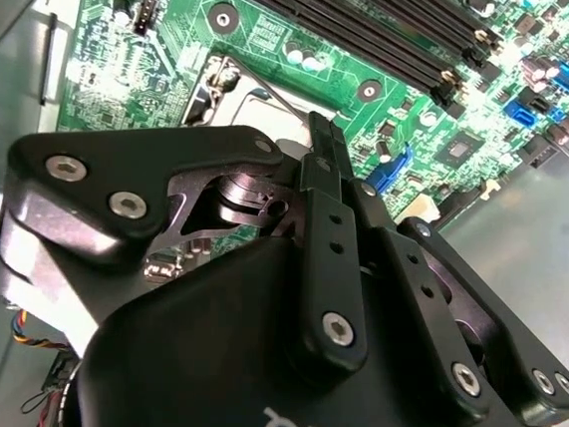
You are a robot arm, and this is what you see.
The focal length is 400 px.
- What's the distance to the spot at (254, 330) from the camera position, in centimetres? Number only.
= 7.0
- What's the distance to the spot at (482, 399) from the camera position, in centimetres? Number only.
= 7.1
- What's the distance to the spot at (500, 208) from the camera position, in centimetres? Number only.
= 25.2
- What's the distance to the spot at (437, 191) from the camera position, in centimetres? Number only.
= 24.9
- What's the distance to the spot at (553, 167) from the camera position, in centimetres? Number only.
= 22.8
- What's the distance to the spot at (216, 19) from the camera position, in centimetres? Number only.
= 15.7
